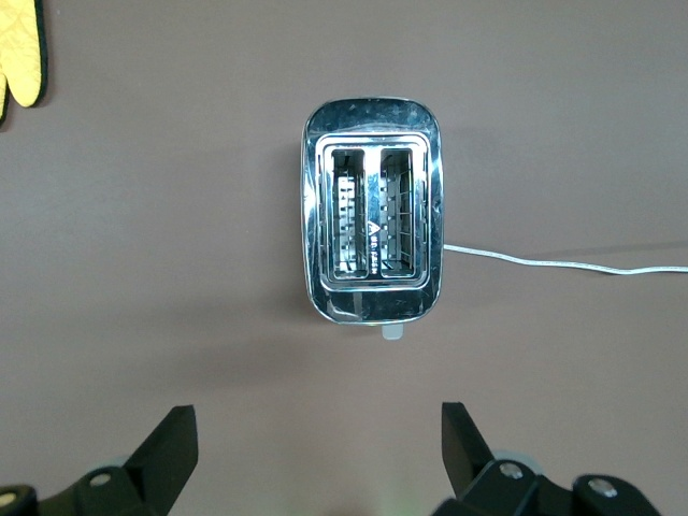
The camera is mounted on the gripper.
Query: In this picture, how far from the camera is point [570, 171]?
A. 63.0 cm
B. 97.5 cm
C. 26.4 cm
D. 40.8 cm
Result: A.
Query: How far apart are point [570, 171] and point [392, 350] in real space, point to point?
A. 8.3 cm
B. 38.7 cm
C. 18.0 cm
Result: B.
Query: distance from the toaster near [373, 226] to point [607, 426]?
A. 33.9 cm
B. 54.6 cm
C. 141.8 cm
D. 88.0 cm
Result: B.
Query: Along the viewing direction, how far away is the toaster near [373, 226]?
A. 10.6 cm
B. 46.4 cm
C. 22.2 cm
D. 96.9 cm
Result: B.
